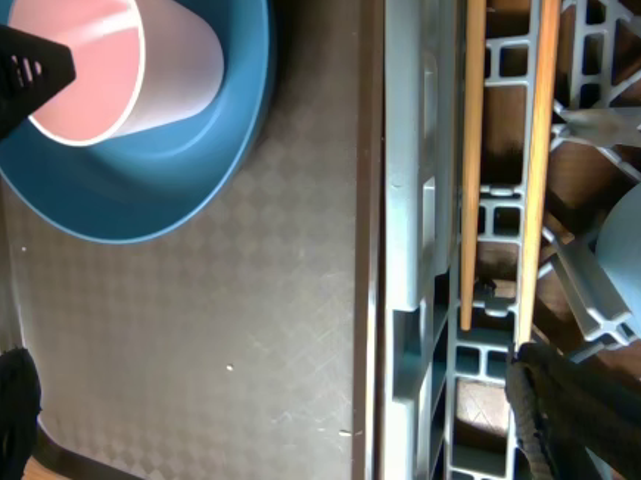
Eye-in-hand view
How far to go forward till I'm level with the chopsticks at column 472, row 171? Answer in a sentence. The forward offset of the chopsticks at column 472, row 171 from the gripper's fingertips along the gripper's axis is 119 millimetres.
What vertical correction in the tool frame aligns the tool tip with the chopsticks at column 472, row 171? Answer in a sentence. In the end effector frame, the vertical misalignment between the approach axis and the chopsticks at column 472, row 171 is 3 millimetres up.
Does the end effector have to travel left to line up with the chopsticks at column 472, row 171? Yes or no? no
